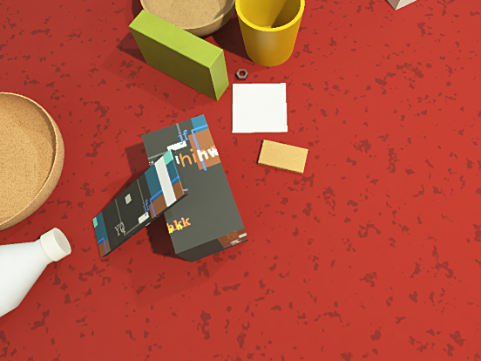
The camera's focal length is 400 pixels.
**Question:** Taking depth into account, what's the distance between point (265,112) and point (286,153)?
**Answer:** ~6.1 cm

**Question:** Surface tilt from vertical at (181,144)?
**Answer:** ~90 deg

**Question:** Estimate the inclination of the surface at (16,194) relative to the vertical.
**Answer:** ~90 deg

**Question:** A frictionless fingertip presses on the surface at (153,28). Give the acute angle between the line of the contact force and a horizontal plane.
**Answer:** ~90 deg

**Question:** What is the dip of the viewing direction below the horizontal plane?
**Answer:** ~73 deg

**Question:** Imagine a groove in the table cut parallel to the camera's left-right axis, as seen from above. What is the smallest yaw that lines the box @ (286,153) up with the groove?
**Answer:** ~15 deg

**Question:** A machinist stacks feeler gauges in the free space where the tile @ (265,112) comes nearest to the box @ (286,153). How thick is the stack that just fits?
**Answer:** ~1.1 cm

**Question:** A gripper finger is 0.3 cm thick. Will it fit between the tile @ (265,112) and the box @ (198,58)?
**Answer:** yep

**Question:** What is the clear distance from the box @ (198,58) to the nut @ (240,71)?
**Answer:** ~1.4 cm

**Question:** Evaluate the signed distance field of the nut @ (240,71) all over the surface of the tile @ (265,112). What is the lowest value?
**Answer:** ~0.6 cm

